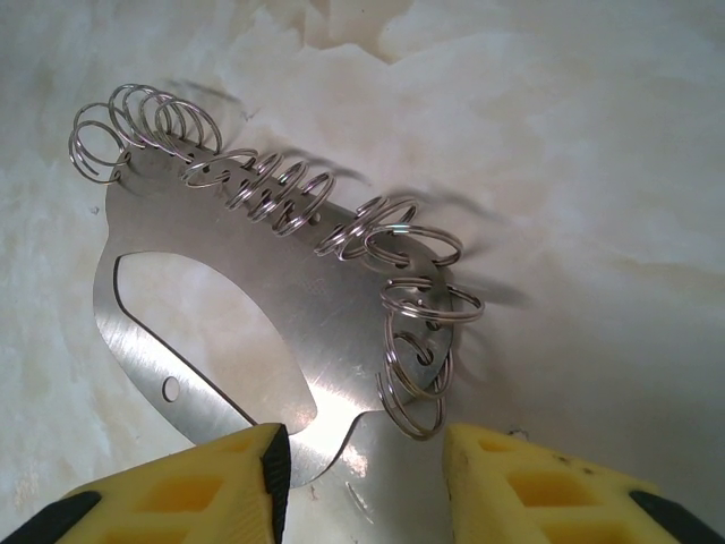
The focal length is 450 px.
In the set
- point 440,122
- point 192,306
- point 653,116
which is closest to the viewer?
point 653,116

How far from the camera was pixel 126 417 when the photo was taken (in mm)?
152

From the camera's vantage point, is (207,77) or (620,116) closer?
(620,116)

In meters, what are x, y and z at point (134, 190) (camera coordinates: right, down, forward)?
(-0.087, -0.033, 0.168)

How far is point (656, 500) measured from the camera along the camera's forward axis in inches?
2.41

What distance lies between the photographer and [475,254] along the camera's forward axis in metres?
0.105

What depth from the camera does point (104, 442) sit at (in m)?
0.155

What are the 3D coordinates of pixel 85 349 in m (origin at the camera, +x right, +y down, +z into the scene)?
(-0.106, 0.028, 0.169)

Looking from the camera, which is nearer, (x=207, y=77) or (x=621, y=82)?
(x=621, y=82)

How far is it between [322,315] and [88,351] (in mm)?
105

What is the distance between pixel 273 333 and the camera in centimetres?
12.9

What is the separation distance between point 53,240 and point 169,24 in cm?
10.3

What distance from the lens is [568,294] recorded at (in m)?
0.094

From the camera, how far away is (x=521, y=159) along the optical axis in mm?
103

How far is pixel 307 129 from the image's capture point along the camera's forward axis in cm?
13.5

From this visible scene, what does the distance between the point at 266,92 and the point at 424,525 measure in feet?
0.437

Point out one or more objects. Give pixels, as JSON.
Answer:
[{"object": "keyring", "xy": [284, 302]}]

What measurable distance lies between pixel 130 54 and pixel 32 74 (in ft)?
0.267
